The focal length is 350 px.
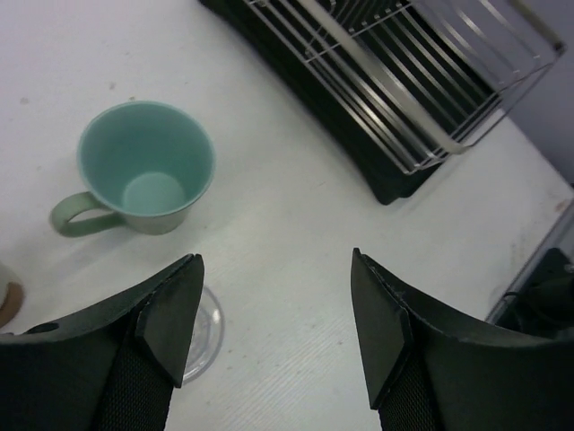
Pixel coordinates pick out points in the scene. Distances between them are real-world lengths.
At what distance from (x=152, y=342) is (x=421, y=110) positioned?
332 millimetres

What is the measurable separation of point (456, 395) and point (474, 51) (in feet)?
2.24

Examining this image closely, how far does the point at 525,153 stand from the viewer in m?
0.60

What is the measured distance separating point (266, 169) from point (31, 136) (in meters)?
0.25

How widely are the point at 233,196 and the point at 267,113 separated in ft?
0.43

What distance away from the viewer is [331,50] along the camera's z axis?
0.46 m

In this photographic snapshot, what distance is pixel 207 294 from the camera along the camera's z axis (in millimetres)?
365

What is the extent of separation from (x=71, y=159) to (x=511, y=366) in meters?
0.42

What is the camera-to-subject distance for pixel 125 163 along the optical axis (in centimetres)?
33.9

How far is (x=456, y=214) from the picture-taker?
508mm

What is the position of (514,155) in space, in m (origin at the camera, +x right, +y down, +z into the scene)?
(0.379, -0.107, 0.592)

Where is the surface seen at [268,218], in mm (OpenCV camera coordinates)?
(-28, 0, 415)

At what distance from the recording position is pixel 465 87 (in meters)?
0.54

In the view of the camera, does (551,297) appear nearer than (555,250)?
Yes

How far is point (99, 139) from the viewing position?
11.42 inches

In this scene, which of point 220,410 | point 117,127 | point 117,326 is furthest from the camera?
point 220,410

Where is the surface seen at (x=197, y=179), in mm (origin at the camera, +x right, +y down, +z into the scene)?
(-89, -37, 330)

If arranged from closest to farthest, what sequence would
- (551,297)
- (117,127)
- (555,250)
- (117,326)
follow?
1. (117,326)
2. (117,127)
3. (551,297)
4. (555,250)

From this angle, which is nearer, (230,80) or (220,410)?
(220,410)

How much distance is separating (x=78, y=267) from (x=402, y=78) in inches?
18.58

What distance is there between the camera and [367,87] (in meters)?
0.46

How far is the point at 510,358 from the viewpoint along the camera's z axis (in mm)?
50

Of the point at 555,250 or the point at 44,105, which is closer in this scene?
the point at 44,105
